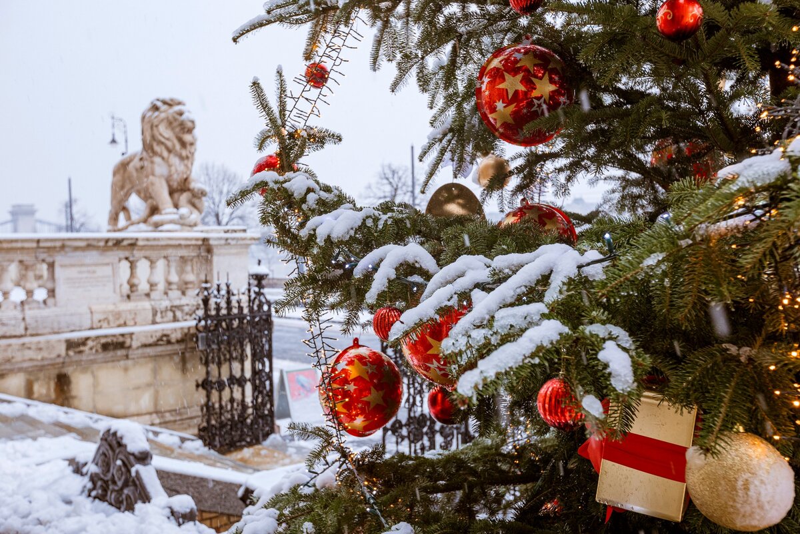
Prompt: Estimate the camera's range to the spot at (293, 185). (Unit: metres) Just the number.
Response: 1.725

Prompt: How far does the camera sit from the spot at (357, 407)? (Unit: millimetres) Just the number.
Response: 1934

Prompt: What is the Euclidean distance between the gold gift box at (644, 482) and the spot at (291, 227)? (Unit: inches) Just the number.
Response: 38.2

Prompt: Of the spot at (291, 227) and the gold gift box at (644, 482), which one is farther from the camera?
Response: spot at (291, 227)

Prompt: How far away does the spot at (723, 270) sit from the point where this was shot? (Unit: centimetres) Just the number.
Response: 113.4

